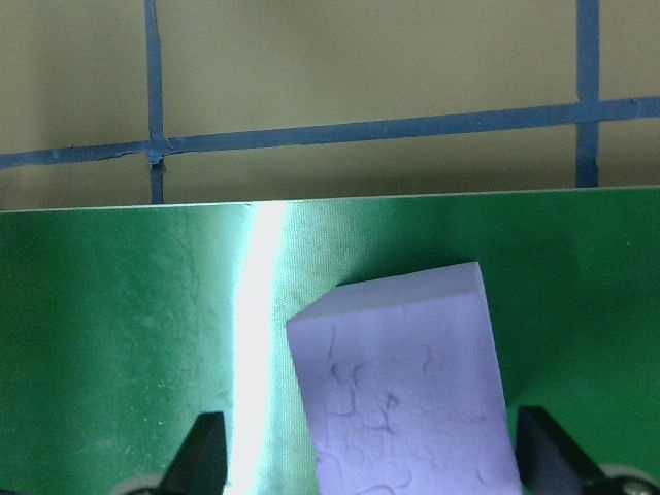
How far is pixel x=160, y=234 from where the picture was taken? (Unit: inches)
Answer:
Looks like 8.7 in.
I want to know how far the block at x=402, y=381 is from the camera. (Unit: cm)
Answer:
I'd estimate 14.0 cm.
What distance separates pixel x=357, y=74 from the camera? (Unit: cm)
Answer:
Around 26.2 cm.
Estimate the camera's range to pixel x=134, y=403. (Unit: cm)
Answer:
23.2 cm.
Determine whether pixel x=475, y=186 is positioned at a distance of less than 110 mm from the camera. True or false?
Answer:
false
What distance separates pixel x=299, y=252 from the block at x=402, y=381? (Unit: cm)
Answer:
Around 8.3 cm.
